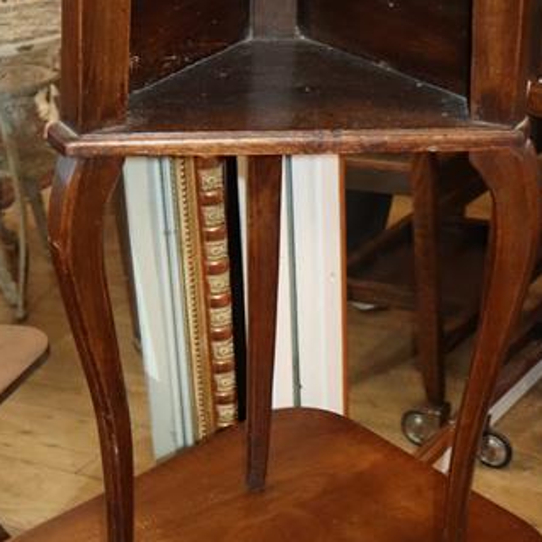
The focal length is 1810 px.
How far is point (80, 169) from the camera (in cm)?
154.4
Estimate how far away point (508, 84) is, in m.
1.472
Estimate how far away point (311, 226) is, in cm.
233.6
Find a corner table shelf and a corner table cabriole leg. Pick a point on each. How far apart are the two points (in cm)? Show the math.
Corner table shelf: pixel (282, 107), depth ≈ 155.0 cm
Corner table cabriole leg: pixel (490, 342), depth ≈ 161.1 cm
Difference across the image ≈ 27.3 cm
Depth difference = 161.1 − 155.0 = 6.1 cm
Total distance = √(difference across the image² + depth difference²) = √(27.3² + 6.1²) = 28.0 cm
